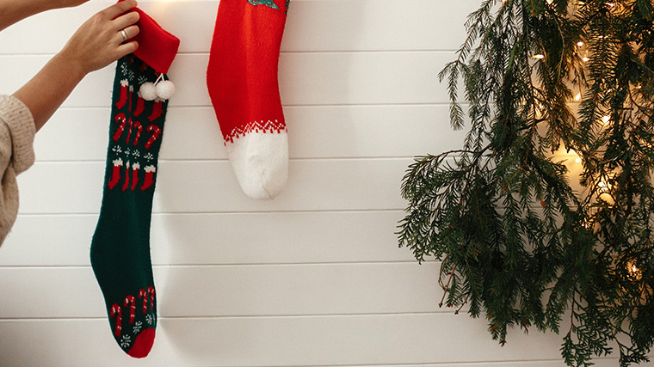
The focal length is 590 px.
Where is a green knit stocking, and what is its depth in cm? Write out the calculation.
Location: (131, 208)
Opposite edges: (128, 353), (133, 58)
Span in pixels = √((133 - 128)² + (353 - 58)²) = 295 px
Real span ≈ 44.7 cm
Distance = focal length · real span / span in pixels = 590 · 44.7 / 295 = 89.4 cm
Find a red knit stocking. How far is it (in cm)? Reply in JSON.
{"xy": [255, 21], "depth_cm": 89.2}
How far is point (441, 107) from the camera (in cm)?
96.2
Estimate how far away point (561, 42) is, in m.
0.843
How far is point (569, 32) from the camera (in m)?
0.836
